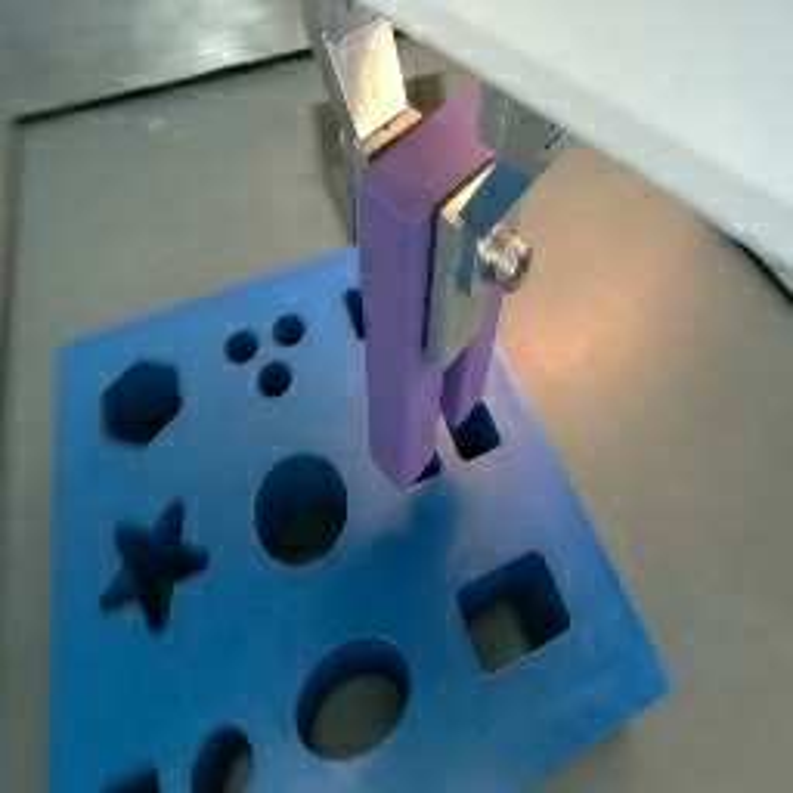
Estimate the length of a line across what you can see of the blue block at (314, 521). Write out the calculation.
Real span ≈ 24.1 cm
Edge pixels: (57, 521), (590, 521)
Span in pixels = 590 - 57 = 533 px
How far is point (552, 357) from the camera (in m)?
0.33
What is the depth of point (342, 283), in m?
0.29
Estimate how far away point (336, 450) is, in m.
0.23
